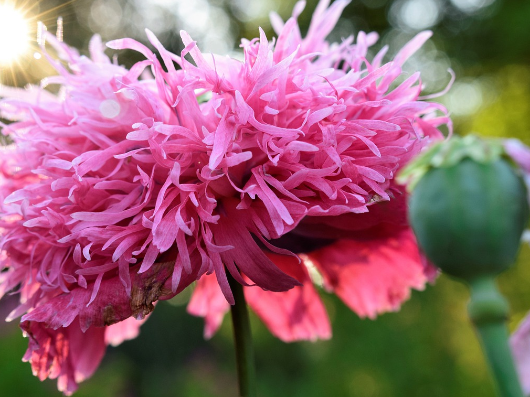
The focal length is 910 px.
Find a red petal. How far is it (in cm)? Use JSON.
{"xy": [372, 272], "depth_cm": 23.6}
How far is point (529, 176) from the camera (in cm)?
18.7
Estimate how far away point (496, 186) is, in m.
0.179
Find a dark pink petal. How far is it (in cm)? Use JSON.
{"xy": [63, 353], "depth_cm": 20.6}
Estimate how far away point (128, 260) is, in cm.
18.5
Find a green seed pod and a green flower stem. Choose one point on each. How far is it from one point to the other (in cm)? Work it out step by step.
Green seed pod: pixel (469, 215), depth ≈ 17.8 cm
Green flower stem: pixel (498, 348), depth ≈ 17.5 cm
Difference across the image ≈ 2.6 cm
Depth difference = 17.8 − 17.5 = 0.3 cm
Straight-line distance = √(difference across the image² + depth difference²) = √(2.6² + 0.3²) = 2.6 cm
